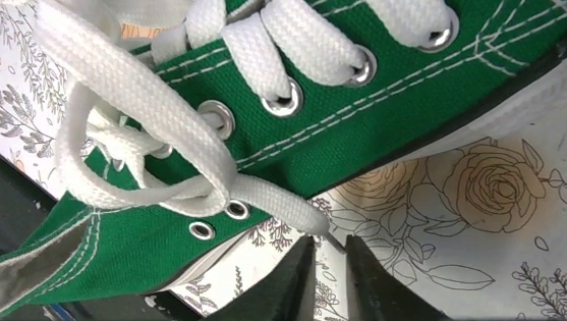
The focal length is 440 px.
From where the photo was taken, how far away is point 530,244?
0.118 m

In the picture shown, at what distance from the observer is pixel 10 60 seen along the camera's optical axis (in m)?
0.288

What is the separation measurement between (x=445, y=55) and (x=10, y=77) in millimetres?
287

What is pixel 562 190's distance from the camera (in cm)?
11.2

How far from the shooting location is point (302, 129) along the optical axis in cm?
10.3

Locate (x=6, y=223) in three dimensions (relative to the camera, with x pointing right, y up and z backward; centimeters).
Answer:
(-19.3, -4.5, -32.8)

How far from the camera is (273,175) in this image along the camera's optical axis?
0.376 feet

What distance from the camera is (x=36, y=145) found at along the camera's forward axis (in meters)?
0.286

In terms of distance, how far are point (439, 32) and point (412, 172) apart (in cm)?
6.2

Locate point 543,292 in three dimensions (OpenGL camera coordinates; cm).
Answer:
(7.5, -3.8, -11.7)

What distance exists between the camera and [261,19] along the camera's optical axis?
9.4 cm

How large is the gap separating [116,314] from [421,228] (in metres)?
0.196

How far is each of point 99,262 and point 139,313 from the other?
11.1 cm

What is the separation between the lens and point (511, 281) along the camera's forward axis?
0.123m

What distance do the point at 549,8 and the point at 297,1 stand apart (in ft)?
0.153

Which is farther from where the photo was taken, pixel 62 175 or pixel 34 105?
pixel 34 105

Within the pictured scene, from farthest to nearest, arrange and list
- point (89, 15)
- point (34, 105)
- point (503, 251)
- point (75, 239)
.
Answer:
1. point (34, 105)
2. point (75, 239)
3. point (503, 251)
4. point (89, 15)

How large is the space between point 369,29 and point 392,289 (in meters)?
0.054

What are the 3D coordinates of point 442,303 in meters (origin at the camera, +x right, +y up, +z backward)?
(0.052, -0.047, -0.137)

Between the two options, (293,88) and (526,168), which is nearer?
(293,88)

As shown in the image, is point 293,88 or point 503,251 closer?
point 293,88

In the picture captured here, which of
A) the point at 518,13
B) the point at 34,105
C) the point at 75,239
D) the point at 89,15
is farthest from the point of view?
the point at 34,105

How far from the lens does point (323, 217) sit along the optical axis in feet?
0.409
